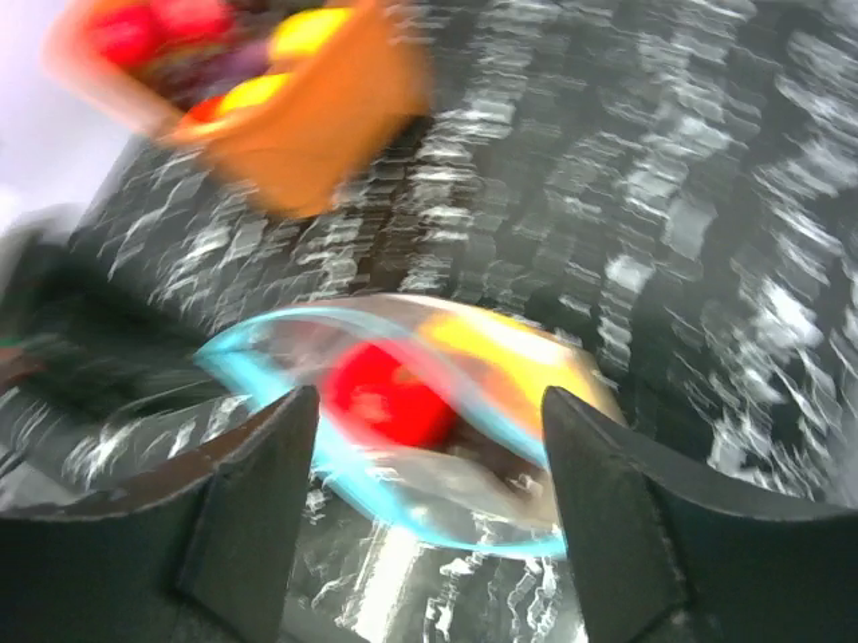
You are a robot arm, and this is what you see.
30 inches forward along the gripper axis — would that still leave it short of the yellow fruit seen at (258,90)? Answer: No.
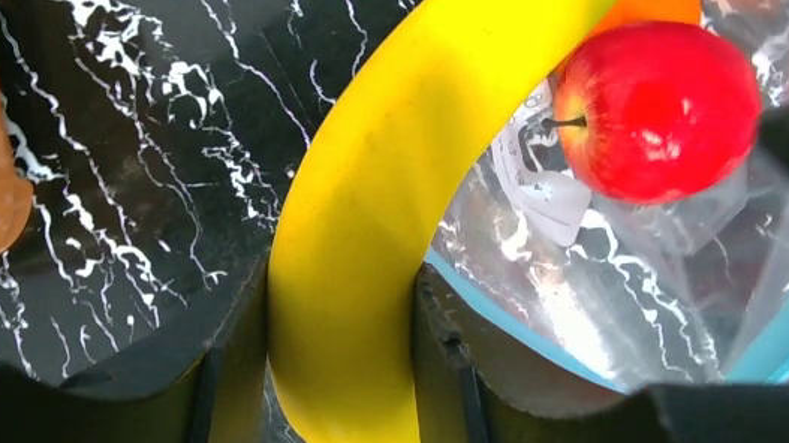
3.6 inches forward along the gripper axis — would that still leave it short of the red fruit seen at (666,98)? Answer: No.
